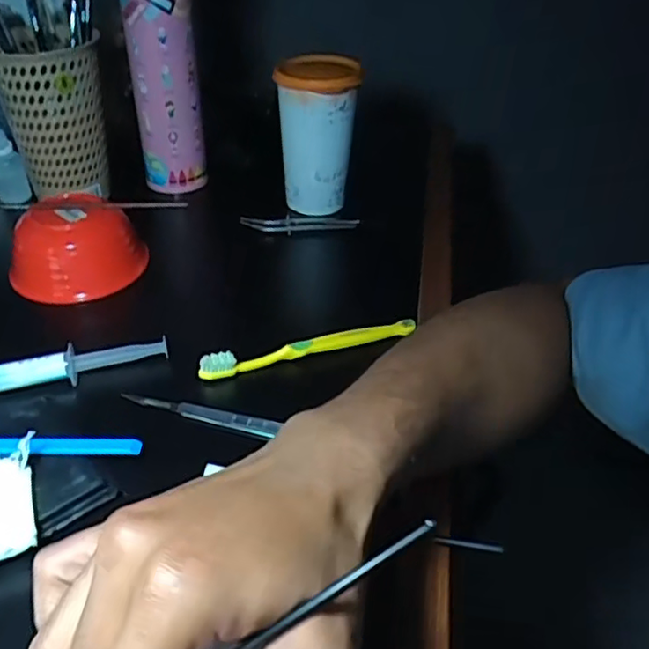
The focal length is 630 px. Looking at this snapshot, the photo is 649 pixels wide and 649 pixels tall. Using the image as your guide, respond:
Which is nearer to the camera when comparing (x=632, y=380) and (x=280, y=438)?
(x=280, y=438)

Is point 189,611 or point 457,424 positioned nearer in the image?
point 189,611

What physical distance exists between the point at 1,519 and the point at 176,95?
0.41 metres

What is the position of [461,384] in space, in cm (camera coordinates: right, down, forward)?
(6.7, 2.9, 31.4)

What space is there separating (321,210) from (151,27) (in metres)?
0.21

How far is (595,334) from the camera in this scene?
36.5cm

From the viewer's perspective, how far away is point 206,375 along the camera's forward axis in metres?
0.41

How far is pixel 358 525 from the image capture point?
23.5 cm

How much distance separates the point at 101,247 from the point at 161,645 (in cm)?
36.8

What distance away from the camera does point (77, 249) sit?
47.6cm

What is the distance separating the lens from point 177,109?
0.58 meters

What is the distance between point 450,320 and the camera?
0.34m

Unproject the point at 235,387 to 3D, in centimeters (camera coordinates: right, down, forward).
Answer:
(-6.0, 4.2, 42.0)

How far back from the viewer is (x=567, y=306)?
0.39 m

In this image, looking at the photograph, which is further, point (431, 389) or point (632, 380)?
point (632, 380)

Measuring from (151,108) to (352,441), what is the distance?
1.452ft

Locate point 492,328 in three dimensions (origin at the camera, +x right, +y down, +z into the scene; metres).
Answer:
(0.090, 0.002, 0.347)

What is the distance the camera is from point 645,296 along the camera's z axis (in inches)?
13.71

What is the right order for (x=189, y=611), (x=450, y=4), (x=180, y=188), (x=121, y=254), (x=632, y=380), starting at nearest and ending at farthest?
1. (x=189, y=611)
2. (x=632, y=380)
3. (x=121, y=254)
4. (x=180, y=188)
5. (x=450, y=4)

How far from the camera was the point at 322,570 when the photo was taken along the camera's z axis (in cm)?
20.8

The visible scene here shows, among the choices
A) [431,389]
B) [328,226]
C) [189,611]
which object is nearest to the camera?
[189,611]

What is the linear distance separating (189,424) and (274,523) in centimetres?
18.2

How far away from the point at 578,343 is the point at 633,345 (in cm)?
3.3
